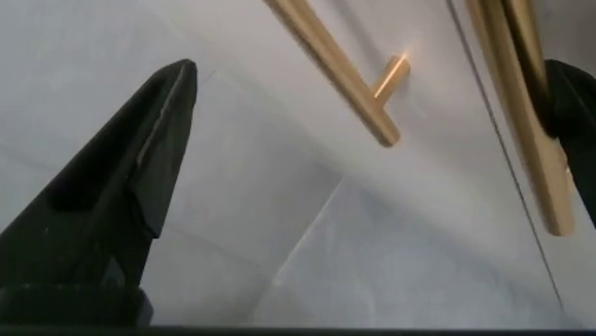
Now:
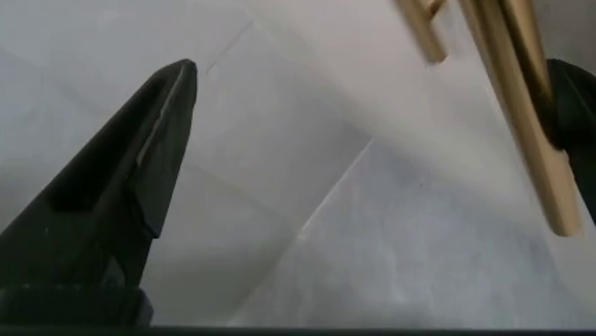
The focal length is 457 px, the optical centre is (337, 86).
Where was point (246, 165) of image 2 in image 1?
[216, 215]
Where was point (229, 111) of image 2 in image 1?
[196, 163]
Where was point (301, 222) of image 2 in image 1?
[277, 268]
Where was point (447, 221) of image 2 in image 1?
[422, 259]
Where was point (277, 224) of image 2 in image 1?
[252, 271]
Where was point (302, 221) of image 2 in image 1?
[278, 266]
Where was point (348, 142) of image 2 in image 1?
[320, 183]
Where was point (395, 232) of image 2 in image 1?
[372, 273]
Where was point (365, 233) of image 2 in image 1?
[342, 276]
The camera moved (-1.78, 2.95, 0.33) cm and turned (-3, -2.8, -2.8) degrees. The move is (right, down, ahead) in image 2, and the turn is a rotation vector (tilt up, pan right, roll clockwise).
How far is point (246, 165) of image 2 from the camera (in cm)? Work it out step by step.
Match in image 1: (216, 215)
Lens distortion: small
Corrected for the turn = (216, 215) rotated by (3, 2.8, 2.8) degrees = (236, 183)
Parallax in y = 183 - 165 = 18 px
Pixels from centre = 183 - 86 = 97 px
Depth = (focal length * move down - pixels from centre * move ahead) / parallax = (457 * 2.95 - 97 * 0.33) / 18 = (1348.15 - 32.01) / 18 = 1316.14 / 18 = 73.1 cm
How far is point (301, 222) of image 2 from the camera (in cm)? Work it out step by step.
Match in image 1: (277, 268)
Lens distortion: small
Corrected for the turn = (277, 268) rotated by (3, 2.8, 2.8) degrees = (292, 237)
Parallax in y = 237 - 222 = 15 px
Pixels from centre = 237 - 86 = 151 px
Depth = (focal length * move down - pixels from centre * move ahead) / parallax = (457 * 2.95 - 151 * 0.33) / 15 = (1348.15 - 49.83) / 15 = 1298.32 / 15 = 86.6 cm
